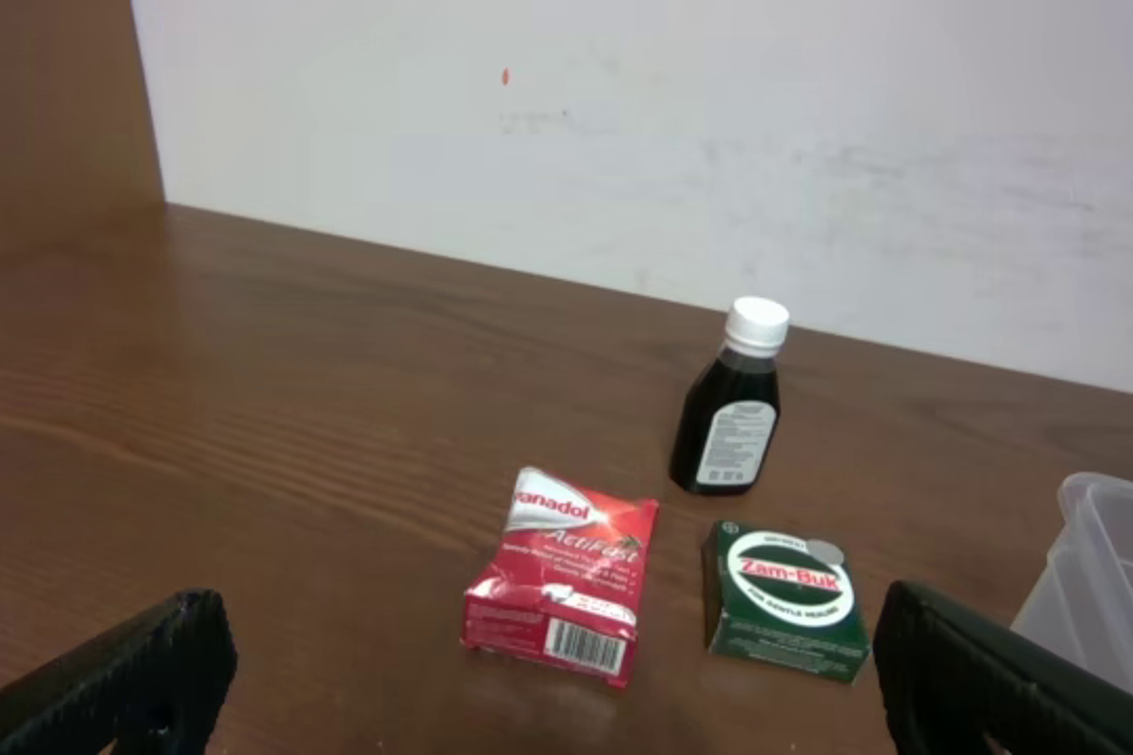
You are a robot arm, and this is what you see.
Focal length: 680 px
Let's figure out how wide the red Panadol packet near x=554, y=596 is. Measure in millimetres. 61
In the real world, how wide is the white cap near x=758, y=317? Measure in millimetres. 29
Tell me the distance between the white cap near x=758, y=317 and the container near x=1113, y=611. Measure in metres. 0.176
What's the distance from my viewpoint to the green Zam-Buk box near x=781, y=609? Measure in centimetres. 28.7
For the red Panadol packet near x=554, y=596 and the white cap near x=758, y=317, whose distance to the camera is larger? white cap
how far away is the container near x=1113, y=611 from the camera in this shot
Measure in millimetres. 211
